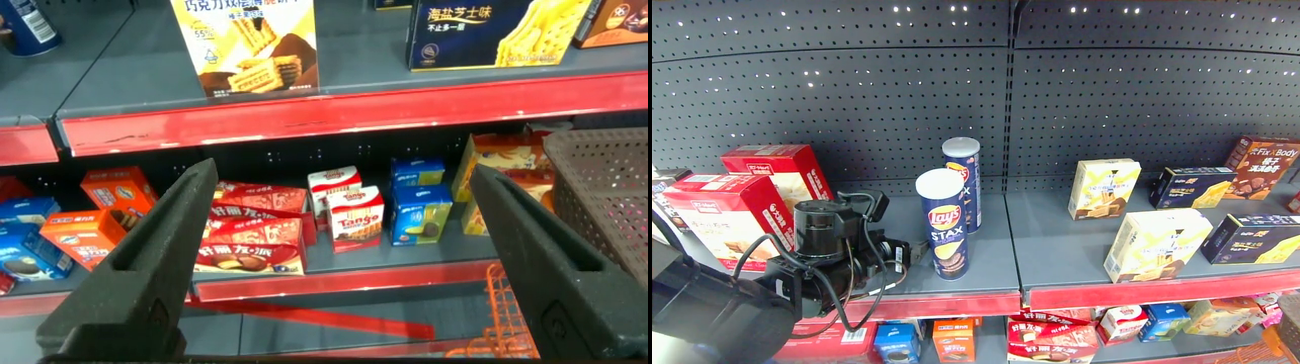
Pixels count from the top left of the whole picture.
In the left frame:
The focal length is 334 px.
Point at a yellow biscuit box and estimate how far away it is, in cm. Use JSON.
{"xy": [242, 41], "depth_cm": 28.2}
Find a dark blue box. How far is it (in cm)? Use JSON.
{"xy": [486, 30], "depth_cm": 31.9}
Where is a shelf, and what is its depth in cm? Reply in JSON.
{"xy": [303, 115], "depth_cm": 33.3}
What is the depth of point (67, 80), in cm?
38.5
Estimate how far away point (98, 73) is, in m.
0.390
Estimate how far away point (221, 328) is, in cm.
94.9
